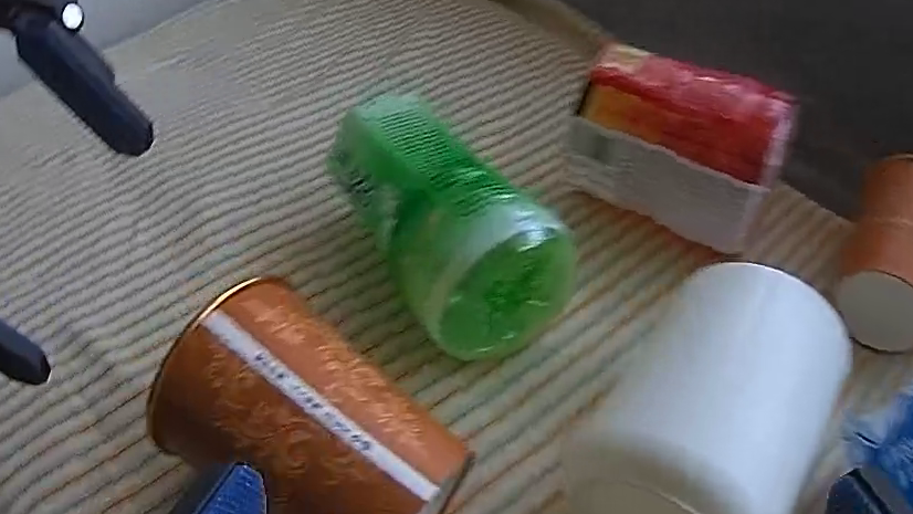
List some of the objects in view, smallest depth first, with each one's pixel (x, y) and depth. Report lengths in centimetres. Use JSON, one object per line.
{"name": "green plastic bottle", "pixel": [483, 266], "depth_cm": 23.1}
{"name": "red and white box", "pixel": [698, 151], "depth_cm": 28.6}

